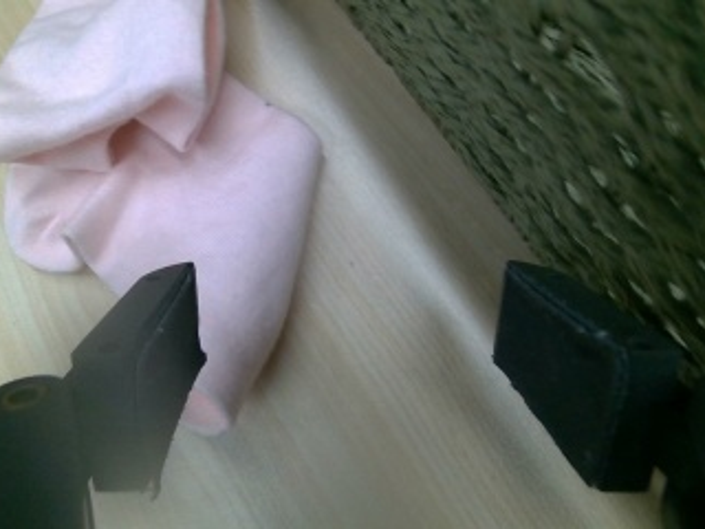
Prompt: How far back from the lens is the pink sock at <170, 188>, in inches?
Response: 6.2in

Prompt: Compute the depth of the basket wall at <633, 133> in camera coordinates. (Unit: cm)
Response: 8.4cm

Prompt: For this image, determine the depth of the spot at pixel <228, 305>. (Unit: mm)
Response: 136mm

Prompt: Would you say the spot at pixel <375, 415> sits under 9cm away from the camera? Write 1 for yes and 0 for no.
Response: 0

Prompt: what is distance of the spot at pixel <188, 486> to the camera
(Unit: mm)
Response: 150mm

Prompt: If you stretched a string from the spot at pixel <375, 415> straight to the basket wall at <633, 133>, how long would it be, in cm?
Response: 10.2cm

